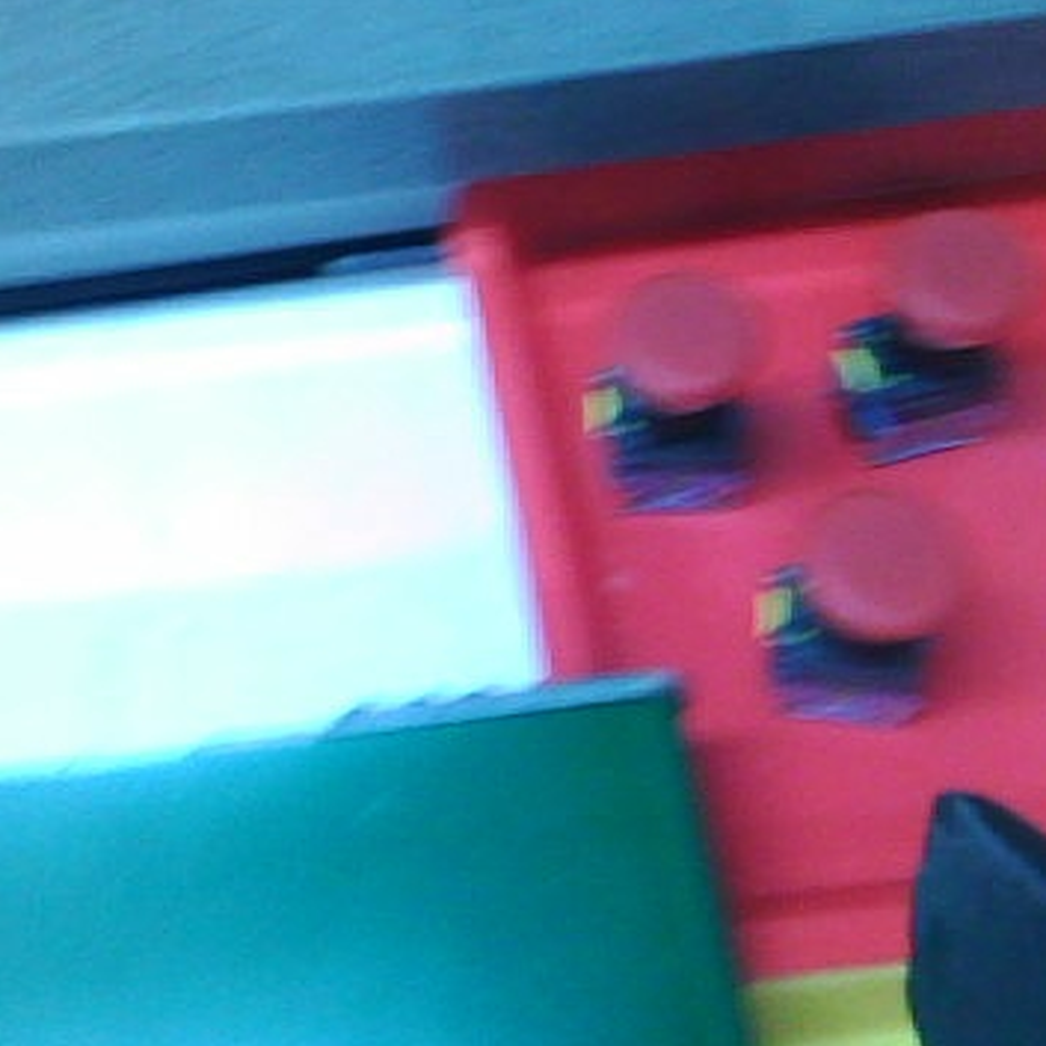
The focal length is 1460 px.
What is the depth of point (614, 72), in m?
0.383
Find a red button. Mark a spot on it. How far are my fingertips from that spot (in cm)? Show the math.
Where the fingertips would meet: pixel (451, 920), depth ≈ 11.7 cm
Red button: pixel (691, 339), depth ≈ 36.2 cm
Ahead = object depth - fingertip depth = 36.2 - 11.7 = 24.5 cm
Right of the fingertips ≈ 6.6 cm
Down from the fingertips ≈ -7.7 cm
Distance = sqrt(ahead^2 + right^2 + down^2) = sqrt(24.5^2 + 6.6^2 + (-7.7)^2) = 26.5 cm
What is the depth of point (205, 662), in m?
0.417
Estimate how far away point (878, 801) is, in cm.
38.3
